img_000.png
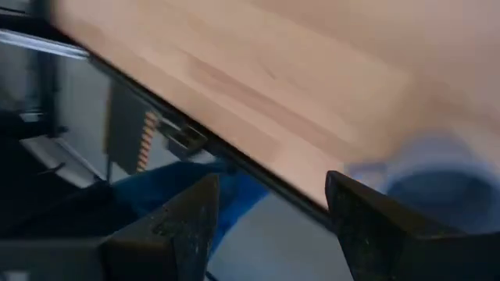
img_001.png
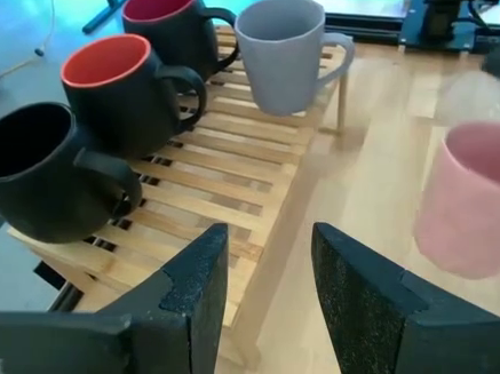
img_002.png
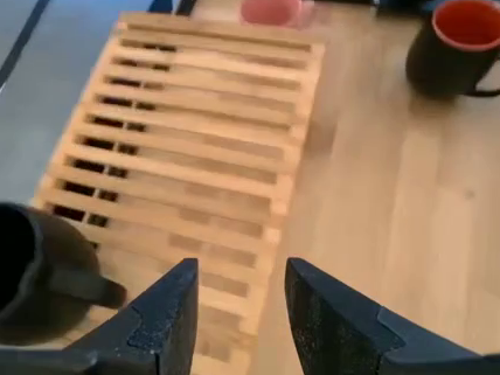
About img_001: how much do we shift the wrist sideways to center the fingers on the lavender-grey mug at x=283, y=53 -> Right 3.5 cm.
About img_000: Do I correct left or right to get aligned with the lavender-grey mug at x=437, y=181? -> Right.
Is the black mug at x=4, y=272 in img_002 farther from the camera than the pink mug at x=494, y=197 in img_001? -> Yes.
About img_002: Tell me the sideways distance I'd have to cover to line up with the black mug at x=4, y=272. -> Left 17.4 cm.
